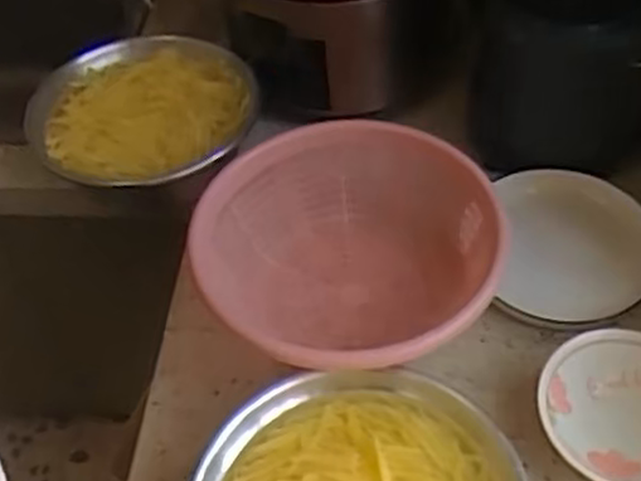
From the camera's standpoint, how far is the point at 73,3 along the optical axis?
1.270 metres

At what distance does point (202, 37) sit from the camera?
99.0cm

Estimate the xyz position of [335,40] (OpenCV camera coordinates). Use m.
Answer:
(0.018, -0.218, 0.905)

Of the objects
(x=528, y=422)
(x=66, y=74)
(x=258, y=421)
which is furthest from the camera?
(x=66, y=74)

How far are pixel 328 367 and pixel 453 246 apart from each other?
0.751ft

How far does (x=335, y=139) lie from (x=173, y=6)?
0.297 meters

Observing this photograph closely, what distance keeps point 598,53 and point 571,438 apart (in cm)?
37.8

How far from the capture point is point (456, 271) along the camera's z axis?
2.770 feet

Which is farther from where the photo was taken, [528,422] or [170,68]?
[170,68]

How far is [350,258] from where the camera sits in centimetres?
87.1

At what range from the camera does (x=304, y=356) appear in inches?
27.04

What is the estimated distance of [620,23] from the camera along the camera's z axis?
2.557 ft

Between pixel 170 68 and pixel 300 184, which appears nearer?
pixel 300 184

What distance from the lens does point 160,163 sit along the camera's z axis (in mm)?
886

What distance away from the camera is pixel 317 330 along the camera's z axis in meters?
0.845

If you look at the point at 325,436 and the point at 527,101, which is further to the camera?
the point at 527,101

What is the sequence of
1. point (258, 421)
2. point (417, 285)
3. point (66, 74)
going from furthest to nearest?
point (66, 74)
point (417, 285)
point (258, 421)

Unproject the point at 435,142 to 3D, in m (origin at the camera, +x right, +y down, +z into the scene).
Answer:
(0.116, -0.098, 0.824)

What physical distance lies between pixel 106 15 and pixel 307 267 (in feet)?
2.022

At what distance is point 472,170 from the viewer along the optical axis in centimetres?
80.9

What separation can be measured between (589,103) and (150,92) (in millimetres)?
496

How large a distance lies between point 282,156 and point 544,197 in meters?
0.286

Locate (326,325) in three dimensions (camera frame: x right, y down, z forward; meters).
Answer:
(0.008, 0.085, 0.849)
